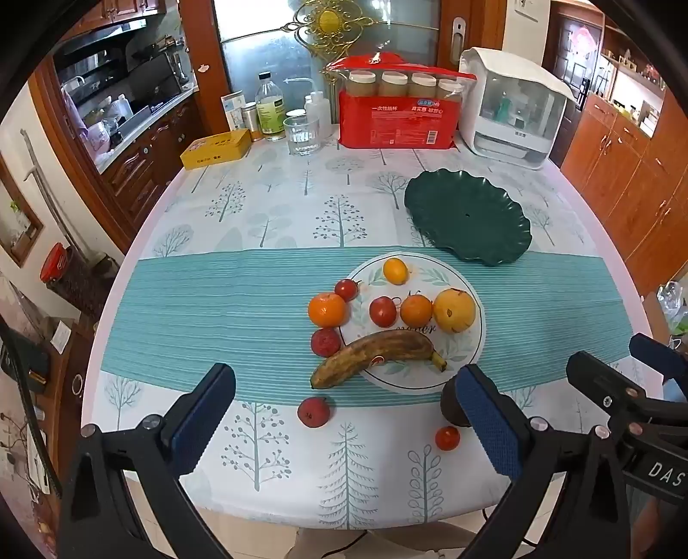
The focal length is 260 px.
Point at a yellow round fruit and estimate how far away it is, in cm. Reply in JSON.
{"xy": [452, 307], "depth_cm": 28.2}
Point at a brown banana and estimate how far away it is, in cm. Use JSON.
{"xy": [378, 348], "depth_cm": 27.5}
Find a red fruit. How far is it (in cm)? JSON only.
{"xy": [314, 410], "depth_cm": 24.6}
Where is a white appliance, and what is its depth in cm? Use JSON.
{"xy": [512, 113], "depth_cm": 43.4}
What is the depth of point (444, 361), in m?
0.284
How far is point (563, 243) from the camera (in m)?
0.395
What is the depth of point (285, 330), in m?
0.326
